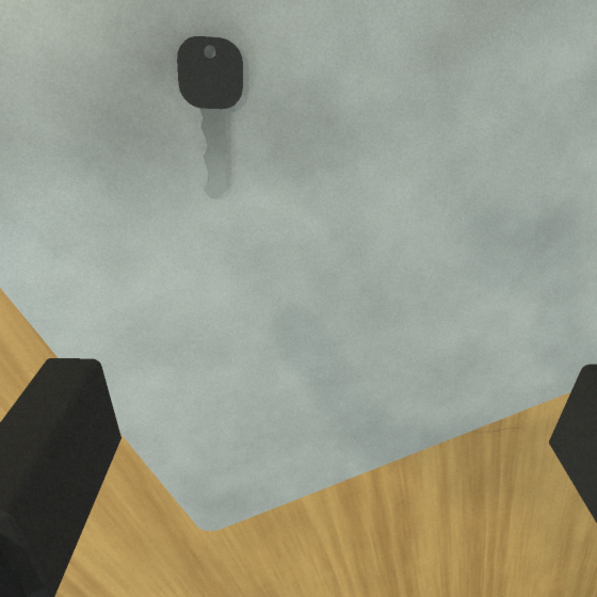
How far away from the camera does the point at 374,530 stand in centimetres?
32.3

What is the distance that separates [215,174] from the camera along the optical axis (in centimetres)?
16.3

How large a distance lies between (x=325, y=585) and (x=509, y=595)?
0.217m

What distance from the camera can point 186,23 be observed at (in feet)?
0.459

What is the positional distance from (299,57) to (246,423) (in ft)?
0.564

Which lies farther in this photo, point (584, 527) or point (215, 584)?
point (584, 527)

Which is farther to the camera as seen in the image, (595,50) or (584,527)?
(584,527)

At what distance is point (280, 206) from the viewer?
178mm

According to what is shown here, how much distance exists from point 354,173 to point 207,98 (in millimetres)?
62

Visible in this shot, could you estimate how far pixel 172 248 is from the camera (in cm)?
17.7

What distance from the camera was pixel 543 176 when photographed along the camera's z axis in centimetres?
19.7

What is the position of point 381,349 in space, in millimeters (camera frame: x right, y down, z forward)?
(42, 26, 230)

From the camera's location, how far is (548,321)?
0.809 feet

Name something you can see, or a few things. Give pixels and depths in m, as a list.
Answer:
- key (212, 97): 0.149 m

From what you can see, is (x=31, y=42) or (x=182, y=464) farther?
(x=182, y=464)

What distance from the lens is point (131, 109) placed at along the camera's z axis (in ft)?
0.488

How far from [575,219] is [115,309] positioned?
213 millimetres

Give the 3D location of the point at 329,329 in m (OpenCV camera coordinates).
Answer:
(0.015, 0.015, 0.216)
